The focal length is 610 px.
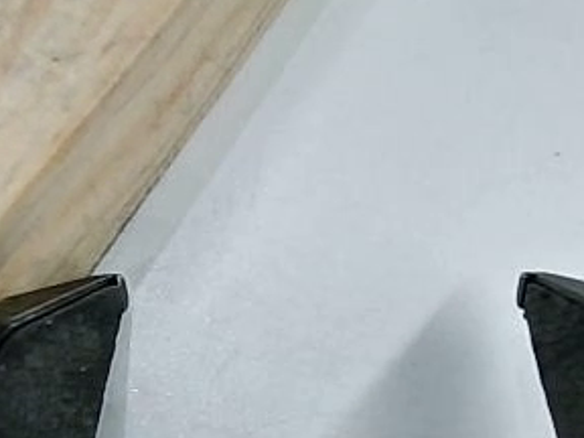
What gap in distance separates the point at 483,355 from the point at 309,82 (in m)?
0.067

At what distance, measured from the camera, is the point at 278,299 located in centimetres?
11.3

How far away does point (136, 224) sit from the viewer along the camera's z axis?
0.387ft

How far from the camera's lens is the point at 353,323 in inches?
4.38

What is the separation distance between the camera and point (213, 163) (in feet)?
0.406

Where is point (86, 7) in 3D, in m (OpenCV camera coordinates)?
(-0.027, -0.028, 0.086)

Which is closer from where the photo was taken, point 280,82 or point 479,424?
point 479,424

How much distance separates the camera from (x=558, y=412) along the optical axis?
0.268ft

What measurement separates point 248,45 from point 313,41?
0.62 inches

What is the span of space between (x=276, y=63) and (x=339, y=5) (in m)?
0.022

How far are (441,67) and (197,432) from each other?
0.090 m

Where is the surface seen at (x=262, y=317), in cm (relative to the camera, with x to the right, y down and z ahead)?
(-0.5, 1.8, 11.2)

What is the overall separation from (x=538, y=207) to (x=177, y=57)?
0.245 ft

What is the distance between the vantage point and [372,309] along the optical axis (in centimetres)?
11.3

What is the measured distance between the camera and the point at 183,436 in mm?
103

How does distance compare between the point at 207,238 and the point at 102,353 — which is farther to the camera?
the point at 207,238

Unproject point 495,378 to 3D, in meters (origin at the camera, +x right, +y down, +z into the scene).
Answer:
(0.037, 0.029, 0.108)

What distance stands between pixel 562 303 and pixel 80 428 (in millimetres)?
67

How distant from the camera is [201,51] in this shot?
0.108m

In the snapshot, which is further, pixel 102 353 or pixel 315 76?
pixel 315 76

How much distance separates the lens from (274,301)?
113mm
